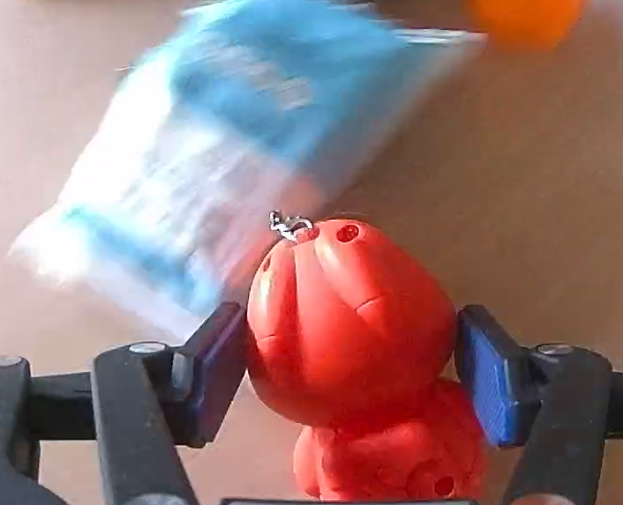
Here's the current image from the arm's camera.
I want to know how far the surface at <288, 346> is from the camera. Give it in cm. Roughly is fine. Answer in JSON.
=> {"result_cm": 12}
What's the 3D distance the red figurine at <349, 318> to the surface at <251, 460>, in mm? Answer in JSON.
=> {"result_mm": 91}
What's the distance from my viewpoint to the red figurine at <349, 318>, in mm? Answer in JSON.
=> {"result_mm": 119}
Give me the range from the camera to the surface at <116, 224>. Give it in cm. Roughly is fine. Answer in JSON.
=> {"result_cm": 18}
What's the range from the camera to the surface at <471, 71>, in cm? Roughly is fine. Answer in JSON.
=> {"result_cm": 24}
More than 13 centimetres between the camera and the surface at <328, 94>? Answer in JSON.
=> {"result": true}
